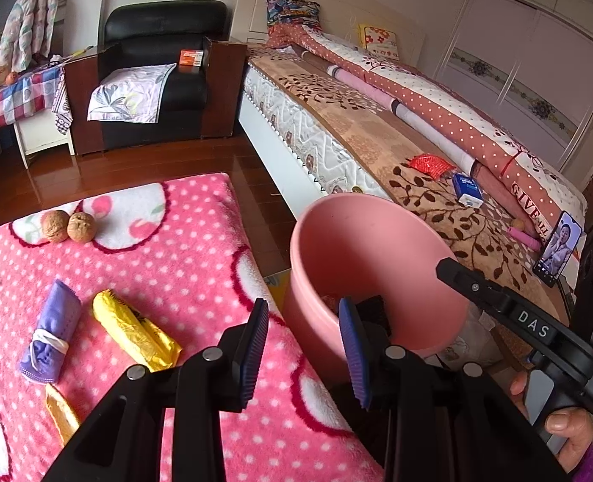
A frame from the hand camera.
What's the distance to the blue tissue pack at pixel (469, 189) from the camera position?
432 mm.
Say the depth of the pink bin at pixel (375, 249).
393 mm.
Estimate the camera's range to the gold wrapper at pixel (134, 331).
168 mm.
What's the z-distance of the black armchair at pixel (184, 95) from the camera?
1015 mm.
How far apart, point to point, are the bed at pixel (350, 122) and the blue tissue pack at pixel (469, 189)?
335 mm.
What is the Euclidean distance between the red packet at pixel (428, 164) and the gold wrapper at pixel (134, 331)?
553 mm.
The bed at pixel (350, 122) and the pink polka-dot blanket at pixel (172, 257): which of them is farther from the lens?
The bed.
